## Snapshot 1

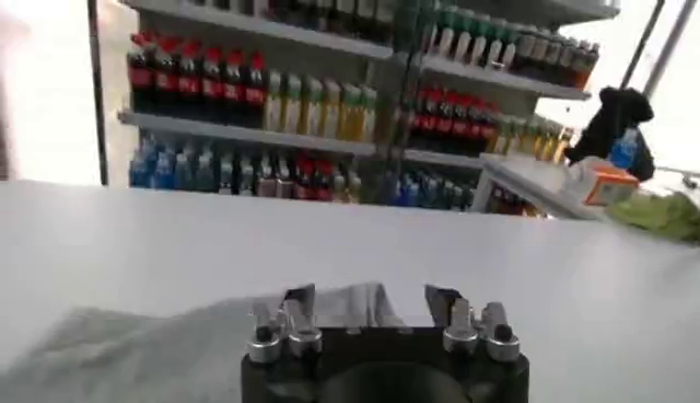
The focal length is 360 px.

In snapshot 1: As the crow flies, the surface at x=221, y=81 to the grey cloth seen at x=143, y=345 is 110.8 centimetres.
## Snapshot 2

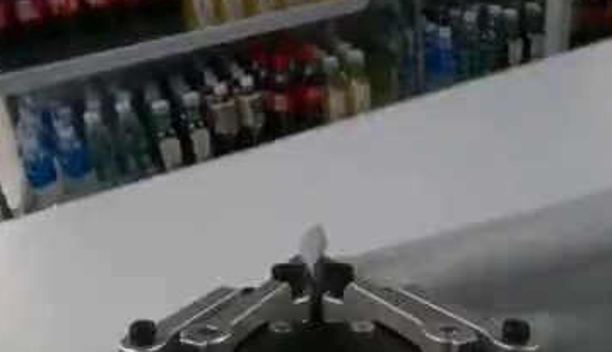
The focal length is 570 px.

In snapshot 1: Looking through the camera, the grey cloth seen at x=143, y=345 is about 28.8 centimetres away.
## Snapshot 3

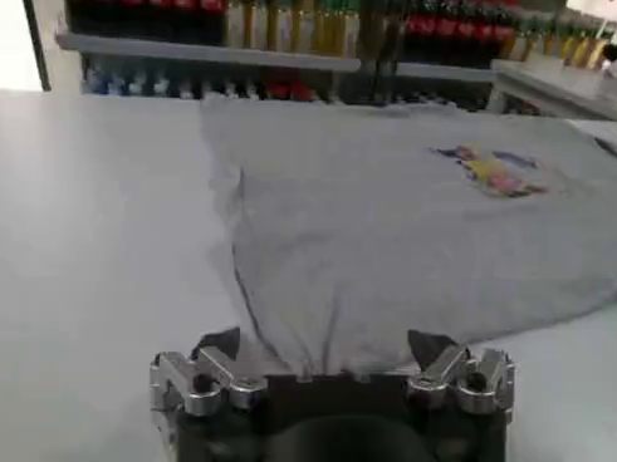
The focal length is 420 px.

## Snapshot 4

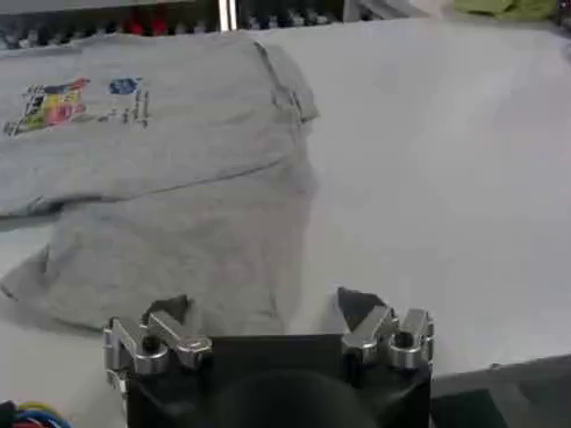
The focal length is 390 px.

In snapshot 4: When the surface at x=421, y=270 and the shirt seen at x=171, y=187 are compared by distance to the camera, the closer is the surface at x=421, y=270.
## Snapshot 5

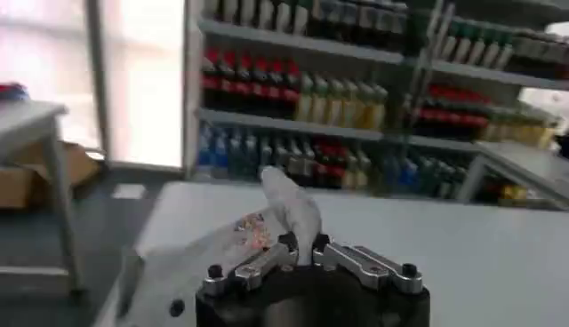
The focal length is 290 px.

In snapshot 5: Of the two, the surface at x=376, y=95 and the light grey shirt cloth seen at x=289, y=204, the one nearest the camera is the light grey shirt cloth seen at x=289, y=204.
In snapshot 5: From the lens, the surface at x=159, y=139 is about 199.8 centimetres away.
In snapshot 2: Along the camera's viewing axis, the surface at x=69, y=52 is 115.3 centimetres out.
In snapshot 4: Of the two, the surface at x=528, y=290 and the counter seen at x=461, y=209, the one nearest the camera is the surface at x=528, y=290.
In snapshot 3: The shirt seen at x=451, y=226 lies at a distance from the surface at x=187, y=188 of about 23.4 centimetres.
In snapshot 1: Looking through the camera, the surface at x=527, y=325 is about 42.0 centimetres away.
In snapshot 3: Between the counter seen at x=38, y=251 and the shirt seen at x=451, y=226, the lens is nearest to the counter.
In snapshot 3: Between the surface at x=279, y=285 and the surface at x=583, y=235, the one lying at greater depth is the surface at x=583, y=235.
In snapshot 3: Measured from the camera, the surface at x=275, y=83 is 142.4 centimetres away.
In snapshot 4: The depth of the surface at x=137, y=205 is 29.4 centimetres.
